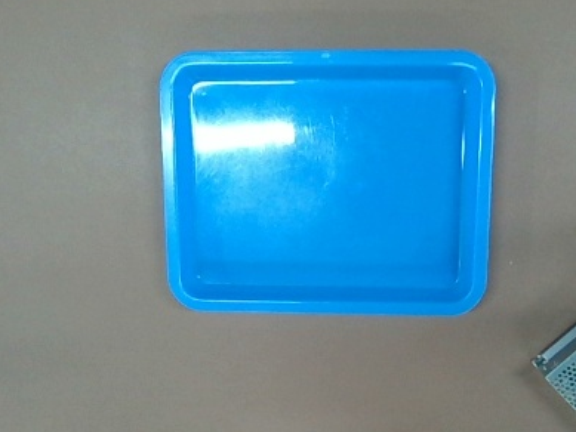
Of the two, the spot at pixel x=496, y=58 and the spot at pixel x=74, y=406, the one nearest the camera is the spot at pixel x=496, y=58.
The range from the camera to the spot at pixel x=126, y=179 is 25 in.
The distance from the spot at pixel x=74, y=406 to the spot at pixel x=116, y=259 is 7 in.
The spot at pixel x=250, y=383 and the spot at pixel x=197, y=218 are 8 in apart.
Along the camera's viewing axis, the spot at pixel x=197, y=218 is 25 in out.
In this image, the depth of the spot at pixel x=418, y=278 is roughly 24 in.
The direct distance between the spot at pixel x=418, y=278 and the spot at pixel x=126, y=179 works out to 13 in.
